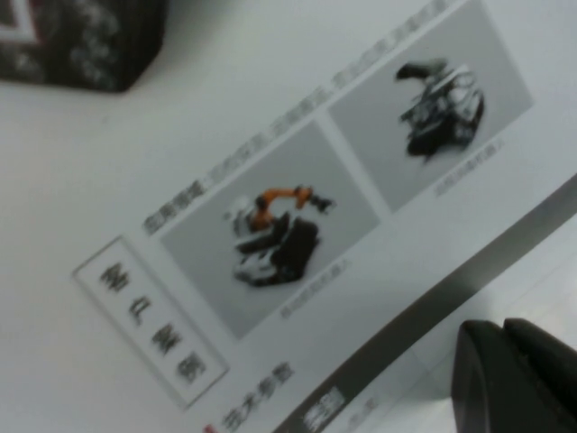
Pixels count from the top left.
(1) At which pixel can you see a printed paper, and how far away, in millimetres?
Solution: 270,135, 106 mm
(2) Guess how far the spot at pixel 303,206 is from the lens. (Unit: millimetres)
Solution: 110
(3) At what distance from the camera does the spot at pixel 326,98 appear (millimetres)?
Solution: 108
